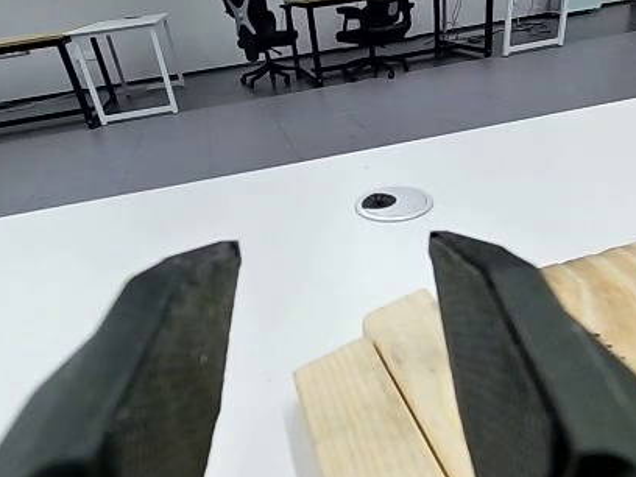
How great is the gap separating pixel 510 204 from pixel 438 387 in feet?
0.743

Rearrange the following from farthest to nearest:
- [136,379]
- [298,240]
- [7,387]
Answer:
[298,240], [7,387], [136,379]

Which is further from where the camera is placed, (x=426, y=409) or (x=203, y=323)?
(x=426, y=409)

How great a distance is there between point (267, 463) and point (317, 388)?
0.034m

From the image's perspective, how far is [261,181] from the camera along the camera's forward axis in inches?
18.16

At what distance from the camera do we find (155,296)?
2.69 inches

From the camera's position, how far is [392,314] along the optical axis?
23.2 cm

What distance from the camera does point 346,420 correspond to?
0.179 meters

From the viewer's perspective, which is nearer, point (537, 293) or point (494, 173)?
point (537, 293)

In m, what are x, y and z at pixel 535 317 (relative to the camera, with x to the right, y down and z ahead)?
(0.029, 0.011, 0.064)

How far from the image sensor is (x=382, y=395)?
0.612 ft

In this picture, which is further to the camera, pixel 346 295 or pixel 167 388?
pixel 346 295

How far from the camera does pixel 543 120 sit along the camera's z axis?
518 millimetres

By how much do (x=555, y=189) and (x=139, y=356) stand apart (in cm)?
39.0

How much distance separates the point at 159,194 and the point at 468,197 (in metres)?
0.289

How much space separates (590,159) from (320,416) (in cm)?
36.6

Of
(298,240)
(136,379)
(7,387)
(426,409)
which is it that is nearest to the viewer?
(136,379)

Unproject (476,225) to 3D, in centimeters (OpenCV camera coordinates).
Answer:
(11.5, -1.0, 34.5)

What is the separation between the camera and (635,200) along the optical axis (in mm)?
353

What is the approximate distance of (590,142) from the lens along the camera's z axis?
1.492ft

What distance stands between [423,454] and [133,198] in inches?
15.06

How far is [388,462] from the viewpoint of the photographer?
0.159 m

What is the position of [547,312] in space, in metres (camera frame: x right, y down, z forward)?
(0.031, 0.010, 0.065)
